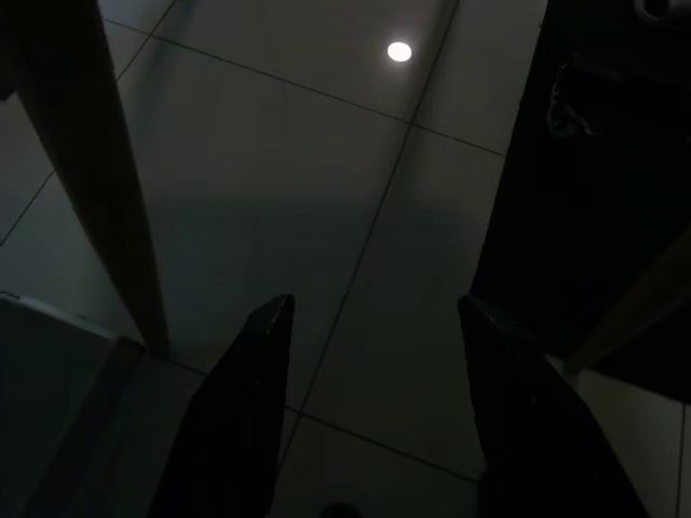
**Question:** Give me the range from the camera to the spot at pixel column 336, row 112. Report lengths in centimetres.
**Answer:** 85.9 cm

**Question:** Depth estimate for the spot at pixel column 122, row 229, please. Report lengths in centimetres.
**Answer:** 34.3 cm

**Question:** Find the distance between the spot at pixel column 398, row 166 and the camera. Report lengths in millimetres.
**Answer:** 827 mm

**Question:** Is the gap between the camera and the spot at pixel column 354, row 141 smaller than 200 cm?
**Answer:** Yes

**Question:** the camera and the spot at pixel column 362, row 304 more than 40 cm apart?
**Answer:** Yes

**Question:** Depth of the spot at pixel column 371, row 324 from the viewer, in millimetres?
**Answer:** 718 mm

